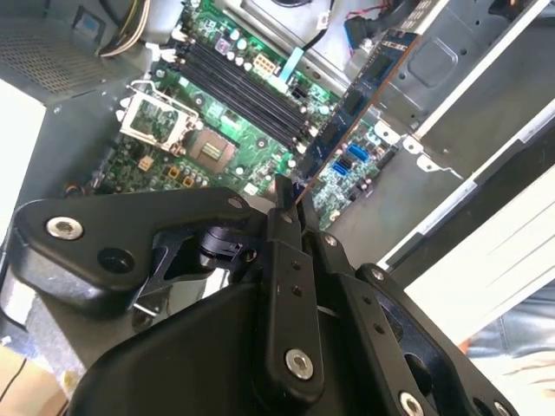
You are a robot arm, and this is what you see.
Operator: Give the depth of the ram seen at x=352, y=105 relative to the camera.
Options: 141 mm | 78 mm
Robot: 141 mm
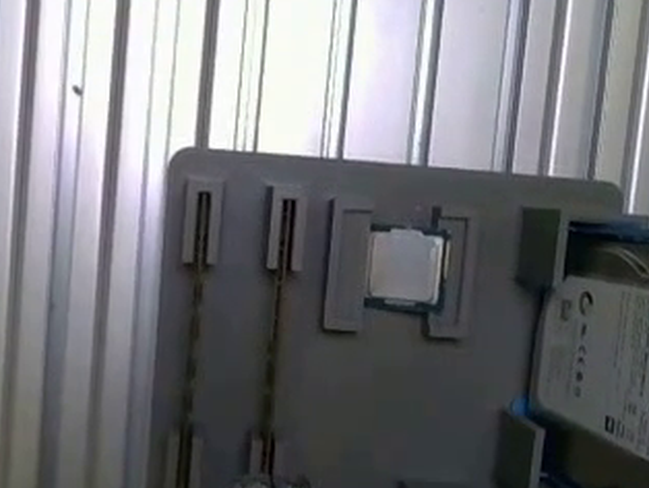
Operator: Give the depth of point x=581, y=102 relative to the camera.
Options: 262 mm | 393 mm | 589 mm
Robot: 393 mm
